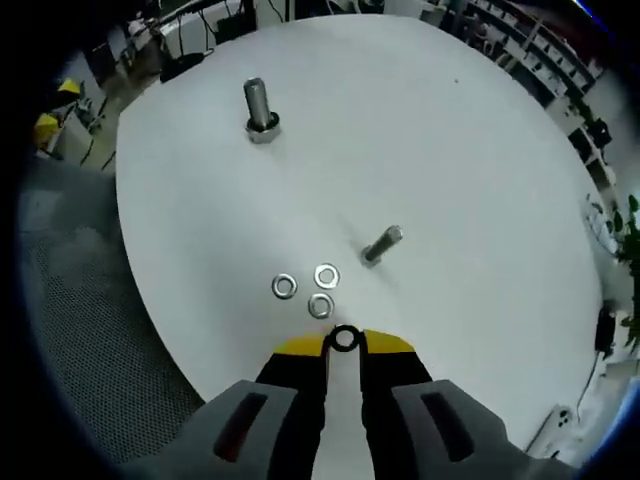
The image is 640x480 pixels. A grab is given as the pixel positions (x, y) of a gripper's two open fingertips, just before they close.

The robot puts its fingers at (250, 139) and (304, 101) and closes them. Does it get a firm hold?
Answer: No

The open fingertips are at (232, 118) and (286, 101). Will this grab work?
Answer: Yes

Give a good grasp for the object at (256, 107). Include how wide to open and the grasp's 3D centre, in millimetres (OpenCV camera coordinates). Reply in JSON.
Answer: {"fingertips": [[228, 118], [290, 99]], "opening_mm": 62, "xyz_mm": [-72, -123, 161]}

